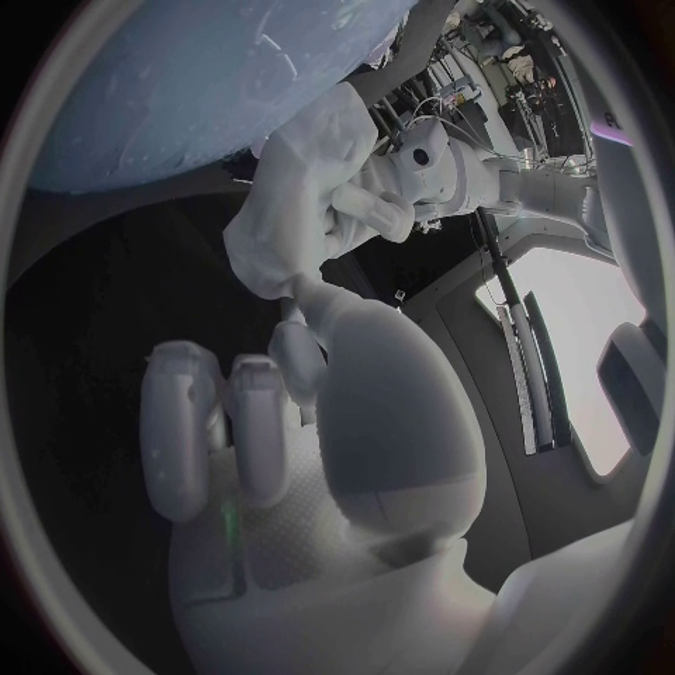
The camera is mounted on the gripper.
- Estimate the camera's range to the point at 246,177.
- 0.330 m
